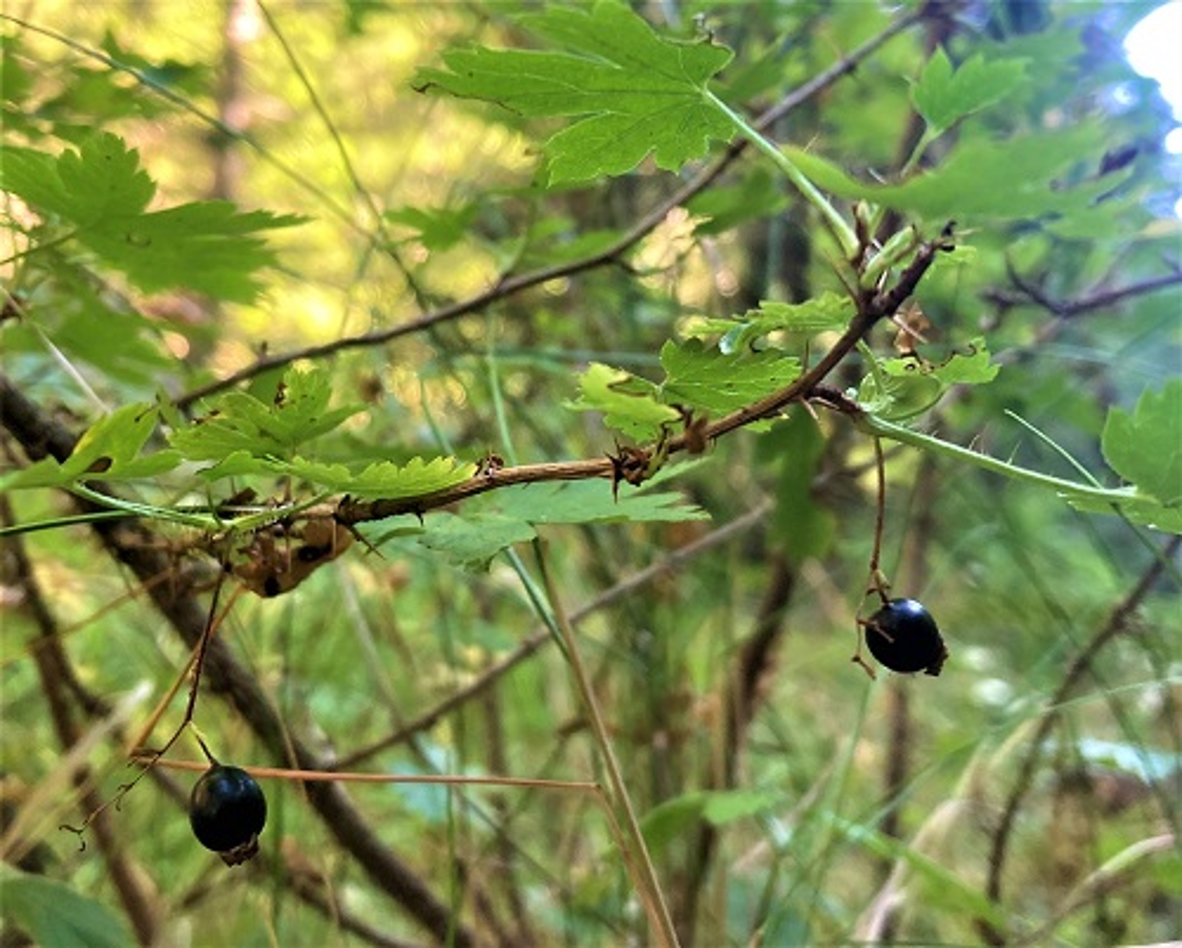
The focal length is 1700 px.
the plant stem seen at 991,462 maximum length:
3.3 cm
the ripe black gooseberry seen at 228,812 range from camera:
21.5 cm
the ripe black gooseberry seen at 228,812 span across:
1.0 cm
